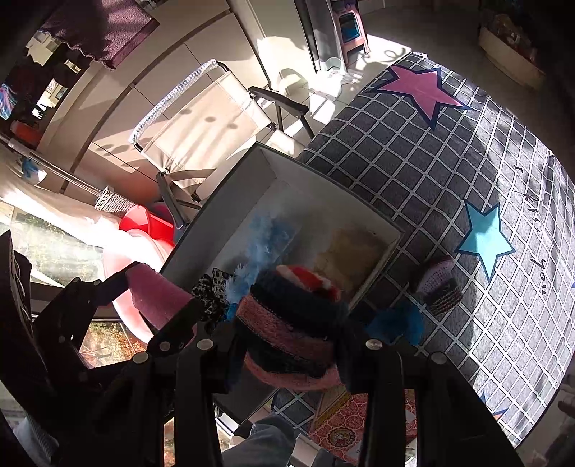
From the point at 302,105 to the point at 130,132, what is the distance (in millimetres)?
776

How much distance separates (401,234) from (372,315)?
0.129 meters

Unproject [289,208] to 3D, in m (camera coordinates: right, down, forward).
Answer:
(0.000, -0.055, 0.330)

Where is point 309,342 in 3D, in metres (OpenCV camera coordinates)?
(0.008, 0.036, 0.077)

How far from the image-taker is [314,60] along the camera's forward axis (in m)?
1.015

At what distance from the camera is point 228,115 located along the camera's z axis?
0.653 m

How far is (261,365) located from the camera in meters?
0.085

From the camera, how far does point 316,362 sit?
79 millimetres

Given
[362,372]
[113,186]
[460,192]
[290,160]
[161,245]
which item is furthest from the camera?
[113,186]

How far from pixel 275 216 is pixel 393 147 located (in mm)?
230

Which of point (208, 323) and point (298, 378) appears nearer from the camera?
point (298, 378)

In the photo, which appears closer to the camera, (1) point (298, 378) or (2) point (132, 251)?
(1) point (298, 378)

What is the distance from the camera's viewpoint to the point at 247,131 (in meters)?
0.719

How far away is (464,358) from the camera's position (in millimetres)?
221

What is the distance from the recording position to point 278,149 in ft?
2.416

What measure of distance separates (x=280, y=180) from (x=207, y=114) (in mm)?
508

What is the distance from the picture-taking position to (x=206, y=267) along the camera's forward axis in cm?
33.6
